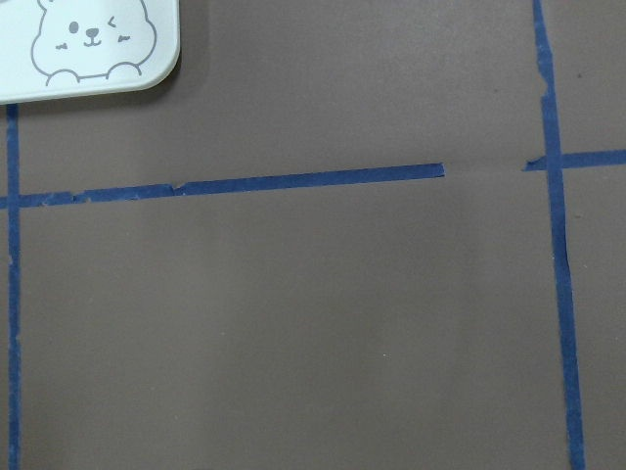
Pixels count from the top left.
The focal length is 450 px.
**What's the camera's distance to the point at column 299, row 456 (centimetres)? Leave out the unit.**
31.3

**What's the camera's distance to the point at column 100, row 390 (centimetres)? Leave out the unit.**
33.3

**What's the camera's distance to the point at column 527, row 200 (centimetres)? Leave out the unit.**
30.6

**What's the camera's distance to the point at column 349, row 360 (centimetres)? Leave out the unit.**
31.3

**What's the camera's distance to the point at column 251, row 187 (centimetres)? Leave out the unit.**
32.9

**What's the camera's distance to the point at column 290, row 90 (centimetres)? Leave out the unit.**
32.9

